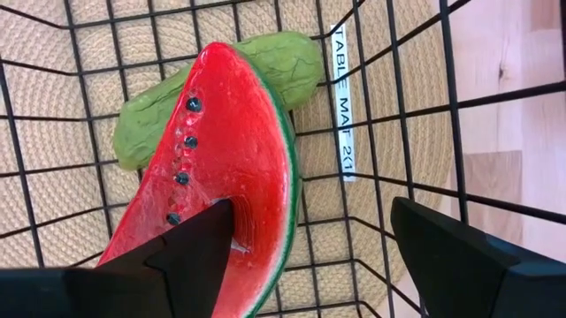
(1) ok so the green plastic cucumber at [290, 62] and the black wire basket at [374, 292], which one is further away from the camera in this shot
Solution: black wire basket
